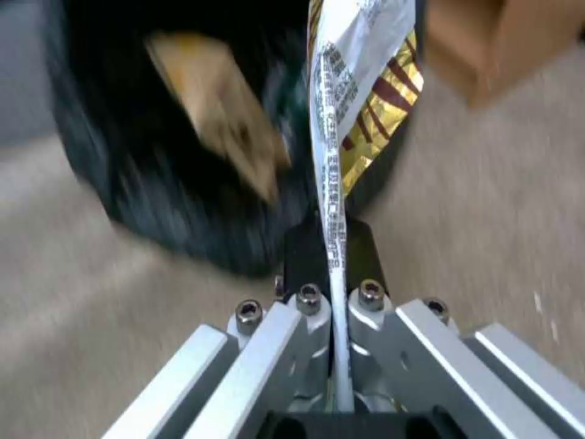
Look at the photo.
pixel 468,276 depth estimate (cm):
43.2
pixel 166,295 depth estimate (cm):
45.0
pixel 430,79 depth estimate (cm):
63.7
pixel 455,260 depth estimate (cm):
44.5
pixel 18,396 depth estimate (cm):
39.7
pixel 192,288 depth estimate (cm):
45.3
